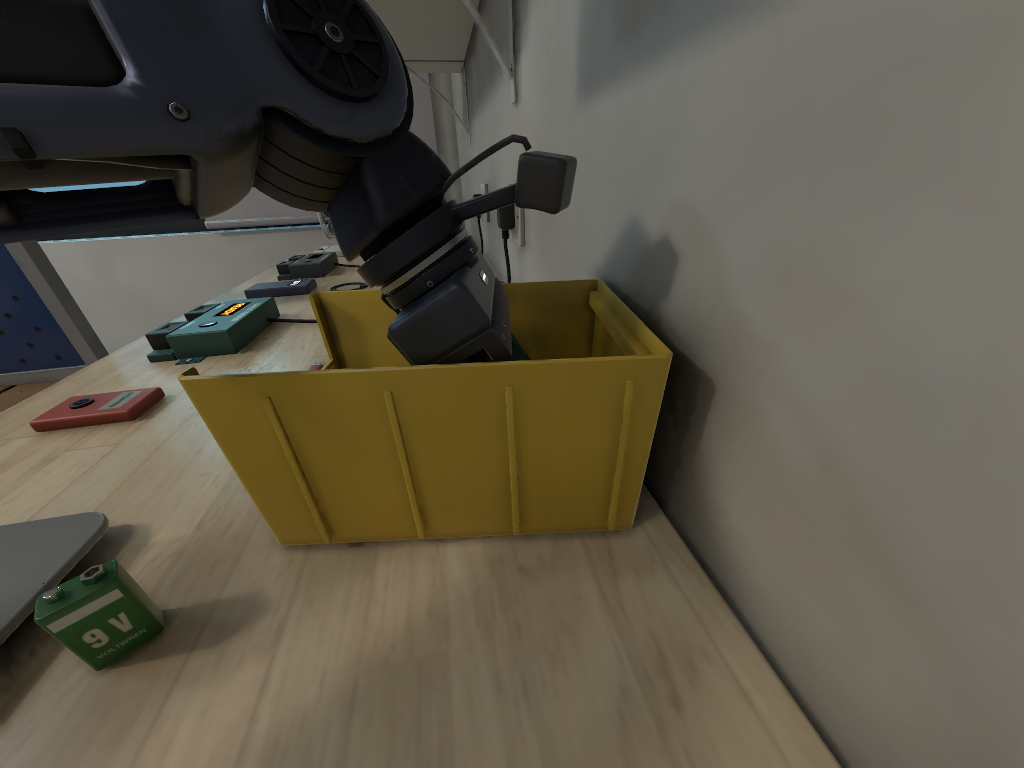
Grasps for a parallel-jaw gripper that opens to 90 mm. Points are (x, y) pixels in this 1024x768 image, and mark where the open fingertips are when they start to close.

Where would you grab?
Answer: [[67, 673], [152, 577]]

